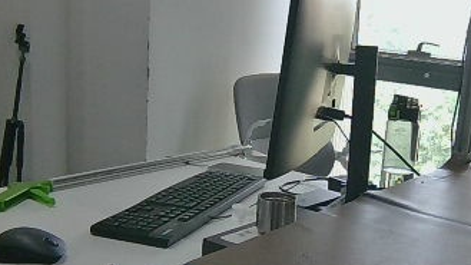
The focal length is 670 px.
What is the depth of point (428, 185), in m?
1.203
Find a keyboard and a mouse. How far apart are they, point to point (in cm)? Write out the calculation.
Keyboard: pixel (163, 218), depth ≈ 114.9 cm
Mouse: pixel (20, 244), depth ≈ 95.9 cm
Gap in the image plane ≈ 16.1 cm
Depth gap = 114.9 − 95.9 = 19.0 cm
Straight-line distance = √(gap in the image plane² + depth gap²) = √(16.1² + 19.0²) = 24.9 cm
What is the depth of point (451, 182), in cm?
122.9
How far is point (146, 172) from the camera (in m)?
1.500
